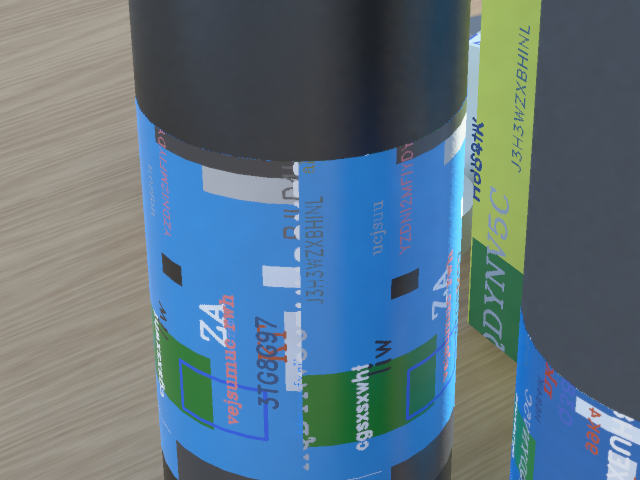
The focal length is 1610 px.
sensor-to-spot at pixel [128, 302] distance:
62.2 centimetres
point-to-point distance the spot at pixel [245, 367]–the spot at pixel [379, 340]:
3.6 centimetres
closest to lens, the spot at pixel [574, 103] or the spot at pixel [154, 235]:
the spot at pixel [574, 103]
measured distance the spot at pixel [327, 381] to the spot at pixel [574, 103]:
15.8 centimetres
